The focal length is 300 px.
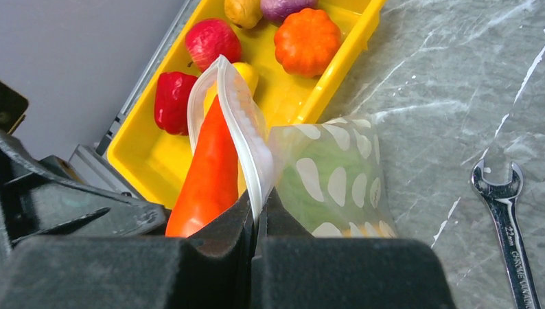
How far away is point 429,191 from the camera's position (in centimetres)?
31.3

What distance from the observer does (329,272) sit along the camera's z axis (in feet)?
0.102

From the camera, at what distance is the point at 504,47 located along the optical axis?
316mm

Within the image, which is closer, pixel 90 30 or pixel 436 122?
pixel 436 122

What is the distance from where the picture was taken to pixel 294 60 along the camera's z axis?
13.76 inches

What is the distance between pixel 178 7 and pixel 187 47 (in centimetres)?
23.2

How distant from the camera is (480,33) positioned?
329 mm

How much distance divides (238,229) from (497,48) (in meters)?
0.371

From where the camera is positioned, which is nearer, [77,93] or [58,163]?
[58,163]

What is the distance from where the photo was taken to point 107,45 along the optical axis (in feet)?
1.668

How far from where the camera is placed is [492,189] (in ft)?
0.932

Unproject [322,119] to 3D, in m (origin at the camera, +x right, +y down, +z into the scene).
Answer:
(0.064, -0.045, 0.379)

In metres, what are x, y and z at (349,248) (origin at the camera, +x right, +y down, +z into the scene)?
(0.008, 0.010, 0.033)

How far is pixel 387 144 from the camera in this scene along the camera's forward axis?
34.1 cm

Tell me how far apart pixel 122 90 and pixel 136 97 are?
0.034m

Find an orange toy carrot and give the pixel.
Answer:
(206, 168)

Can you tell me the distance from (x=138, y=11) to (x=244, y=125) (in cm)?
50.4

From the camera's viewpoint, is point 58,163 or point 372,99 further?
point 372,99
